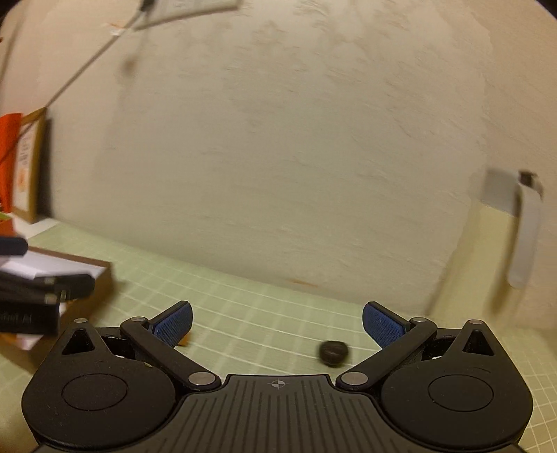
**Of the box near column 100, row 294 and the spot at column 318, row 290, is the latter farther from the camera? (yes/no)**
yes

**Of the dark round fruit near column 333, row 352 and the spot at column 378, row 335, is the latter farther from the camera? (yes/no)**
no

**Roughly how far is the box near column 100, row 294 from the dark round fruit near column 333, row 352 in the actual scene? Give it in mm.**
322 millimetres

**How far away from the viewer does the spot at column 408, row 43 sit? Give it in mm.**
286 millimetres

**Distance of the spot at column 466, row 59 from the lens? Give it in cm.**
26.3 centimetres

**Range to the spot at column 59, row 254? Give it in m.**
0.328 metres

